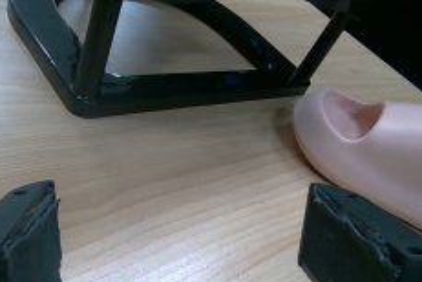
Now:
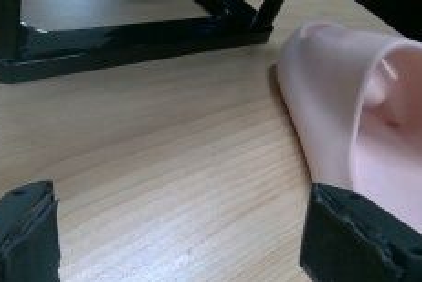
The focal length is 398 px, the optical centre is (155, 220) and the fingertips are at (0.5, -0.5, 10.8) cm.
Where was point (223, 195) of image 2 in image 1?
[266, 230]
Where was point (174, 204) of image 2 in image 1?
[225, 234]
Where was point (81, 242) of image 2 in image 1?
[149, 260]
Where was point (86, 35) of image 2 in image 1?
[152, 80]
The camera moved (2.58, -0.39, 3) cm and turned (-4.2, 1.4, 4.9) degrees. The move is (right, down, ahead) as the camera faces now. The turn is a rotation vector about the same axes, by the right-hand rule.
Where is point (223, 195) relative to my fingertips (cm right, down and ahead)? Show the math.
Match in image 1: (266, 230)
Lens distortion: small
With the camera's turn undone = (266, 230) rotated by (4.2, -1.4, -4.9) degrees = (255, 192)
Disparity in x = 255 - 223 = 32 px
Pixels from centre = 255 - 155 = 100 px
Depth = (focal length * move right - pixels from centre * move ahead) / disparity = (398 * 2.58 - 100 * 3) / 32 = (1026.84 - 300) / 32 = 726.84 / 32 = 22.7 cm
Right of the camera = (x - centre x) * depth / focal length = (223 - 155) * 22.7 / 398 = 3.9 cm
Down from the camera = (y - centre y) * depth / focal length = (195 - 220) * 22.7 / 398 = -1.4 cm
Offset = (right, down, depth) - fingertips = (3.9, -1.4, 22.7) - (0.5, -0.5, 10.8) = (3.4, -0.9, 11.9) cm
Between the fingers? no
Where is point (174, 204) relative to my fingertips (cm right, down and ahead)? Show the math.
Match in image 1: (225, 234)
Lens distortion: small
With the camera's turn undone = (225, 234) rotated by (4.2, -1.4, -4.9) degrees = (215, 199)
Disparity in x = 215 - 174 = 41 px
Pixels from centre = 215 - 155 = 60 px
Depth = (focal length * move right - pixels from centre * move ahead) / disparity = (398 * 2.58 - 60 * 3) / 41 = (1026.84 - 180) / 41 = 846.84 / 41 = 20.7 cm
Right of the camera = (x - centre x) * depth / focal length = (174 - 155) * 20.7 / 398 = 1.0 cm
Down from the camera = (y - centre y) * depth / focal length = (204 - 220) * 20.7 / 398 = -0.8 cm
Offset = (right, down, depth) - fingertips = (1.0, -0.8, 20.7) - (0.5, -0.5, 10.8) = (0.5, -0.3, 9.9) cm
Between the fingers? no
